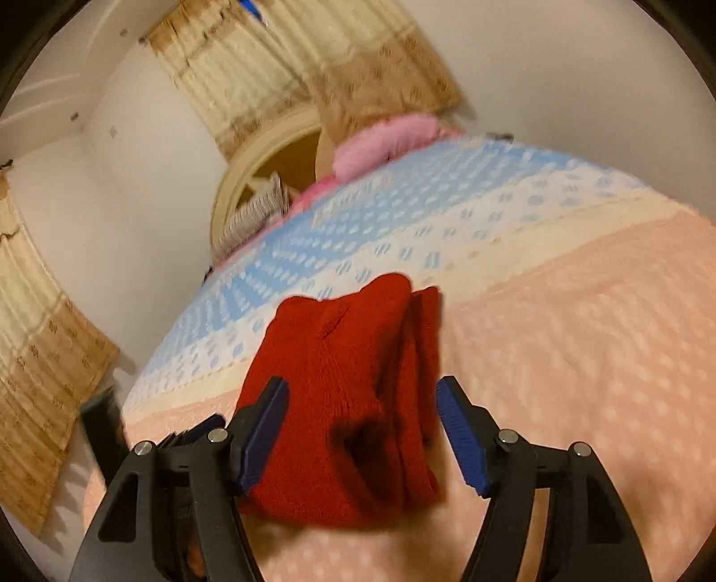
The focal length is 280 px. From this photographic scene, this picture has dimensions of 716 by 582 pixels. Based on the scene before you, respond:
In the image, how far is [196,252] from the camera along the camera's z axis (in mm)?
1907

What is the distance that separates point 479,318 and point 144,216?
8.315 ft

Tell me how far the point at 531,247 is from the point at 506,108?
1.728 meters

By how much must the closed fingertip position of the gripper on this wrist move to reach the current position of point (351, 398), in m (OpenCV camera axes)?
(-0.007, 0.024, 0.053)

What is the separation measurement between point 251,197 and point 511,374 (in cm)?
185.4

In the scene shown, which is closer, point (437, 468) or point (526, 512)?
point (526, 512)

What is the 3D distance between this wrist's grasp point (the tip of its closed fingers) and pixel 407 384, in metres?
0.081

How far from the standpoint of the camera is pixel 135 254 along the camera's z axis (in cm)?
167.3

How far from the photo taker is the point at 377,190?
0.774m

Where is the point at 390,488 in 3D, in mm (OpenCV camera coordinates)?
(19, 112, 148)

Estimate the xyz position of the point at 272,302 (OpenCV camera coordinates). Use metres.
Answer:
(-0.174, -0.014, 0.533)

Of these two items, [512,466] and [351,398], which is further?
[351,398]

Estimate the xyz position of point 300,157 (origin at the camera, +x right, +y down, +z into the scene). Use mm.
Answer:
(-367, -926, 1482)

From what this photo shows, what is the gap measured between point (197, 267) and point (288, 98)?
1.489m

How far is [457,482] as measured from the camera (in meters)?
0.141

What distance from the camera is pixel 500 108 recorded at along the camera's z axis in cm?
124.3

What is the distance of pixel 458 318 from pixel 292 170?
1.632 metres

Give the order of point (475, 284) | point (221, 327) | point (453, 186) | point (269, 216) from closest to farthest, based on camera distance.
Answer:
1. point (475, 284)
2. point (453, 186)
3. point (221, 327)
4. point (269, 216)

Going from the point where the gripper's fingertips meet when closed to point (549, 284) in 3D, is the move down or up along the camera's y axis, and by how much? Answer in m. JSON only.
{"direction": "up", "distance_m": 0.060}

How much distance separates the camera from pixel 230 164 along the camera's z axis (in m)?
1.495

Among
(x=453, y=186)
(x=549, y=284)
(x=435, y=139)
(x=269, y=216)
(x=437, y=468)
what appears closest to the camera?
(x=437, y=468)

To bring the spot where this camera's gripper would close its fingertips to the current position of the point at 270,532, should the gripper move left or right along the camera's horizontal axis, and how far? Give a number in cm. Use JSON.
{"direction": "left", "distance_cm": 7.4}

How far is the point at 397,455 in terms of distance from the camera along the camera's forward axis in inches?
6.47

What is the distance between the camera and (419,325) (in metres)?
0.251

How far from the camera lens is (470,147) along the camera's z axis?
68.3 cm

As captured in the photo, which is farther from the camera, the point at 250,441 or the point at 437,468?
the point at 437,468
